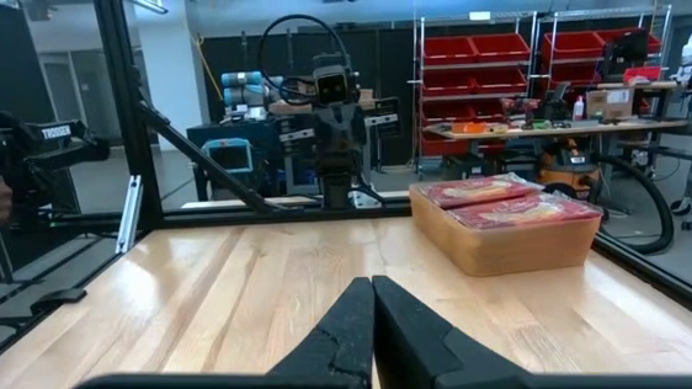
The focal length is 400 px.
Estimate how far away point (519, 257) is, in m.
0.496
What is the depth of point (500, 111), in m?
3.655
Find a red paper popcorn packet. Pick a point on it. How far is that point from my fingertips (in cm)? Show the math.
Where the fingertips would meet: pixel (368, 290), depth ≈ 10.9 cm
Red paper popcorn packet: pixel (539, 208), depth ≈ 53.1 cm
Ahead = object depth − fingertip depth = 53.1 − 10.9 = 42.2 cm
Right of the fingertips ≈ 27.2 cm
Down from the fingertips ≈ -3.8 cm
Straight-line distance = √(ahead² + right² + down²) = √(42.2² + 27.2² + (-3.8)²) = 50.3 cm
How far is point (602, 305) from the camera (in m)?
0.426
